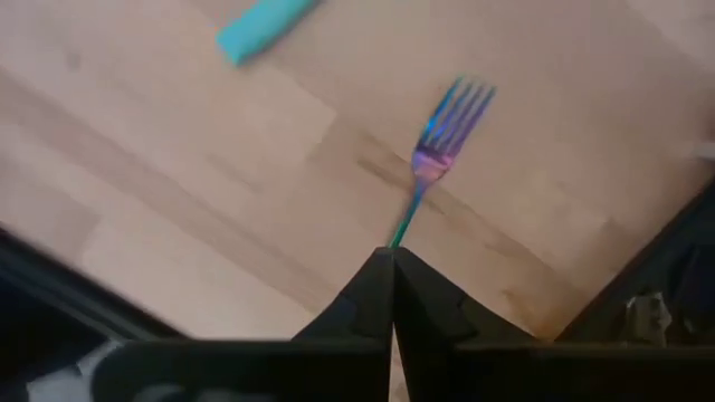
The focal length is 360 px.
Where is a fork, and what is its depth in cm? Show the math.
Position in the image: (450, 124)
Opposite edges: (413, 149), (448, 170)
Apparent size = √((448 − 413)² + (170 − 149)²) = 41 px
Real size ≈ 2.3 cm
Distance = focal length × real size ÷ apparent size = 360 × 2.3 ÷ 41 = 20.2 cm
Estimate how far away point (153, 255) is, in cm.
23.4
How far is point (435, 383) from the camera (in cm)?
6.4
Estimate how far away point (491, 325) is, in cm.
6.3
